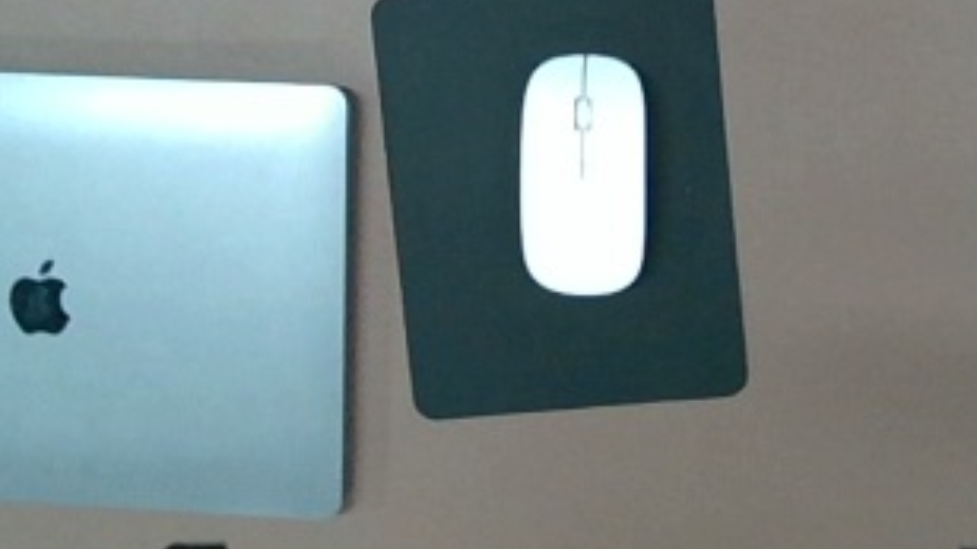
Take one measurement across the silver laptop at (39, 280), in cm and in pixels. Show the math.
True span ≈ 20.8 cm
Edges: (31, 499), (47, 77)
Span in the image = √((47 − 31)² + (499 − 77)²) = 422 px
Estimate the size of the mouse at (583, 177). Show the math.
True span ≈ 11.3 cm
Edges: (583, 55), (583, 296)
Span in the image = 296 − 55 = 241 px
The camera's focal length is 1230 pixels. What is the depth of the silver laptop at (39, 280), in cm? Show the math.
Depth = focal length × true span ÷ span in the image = 1230 × 20.8 ÷ 422 = 60.6 cm
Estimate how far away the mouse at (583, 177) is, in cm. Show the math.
Depth = focal length × true span ÷ span in the image = 1230 × 11.3 ÷ 241 = 57.7 cm
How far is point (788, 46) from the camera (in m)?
0.59
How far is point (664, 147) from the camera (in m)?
0.59
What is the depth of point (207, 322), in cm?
59.1
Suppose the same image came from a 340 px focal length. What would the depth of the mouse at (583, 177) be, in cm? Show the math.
Depth = focal length × true span ÷ span in the image = 340 × 11.3 ÷ 241 = 15.9 cm
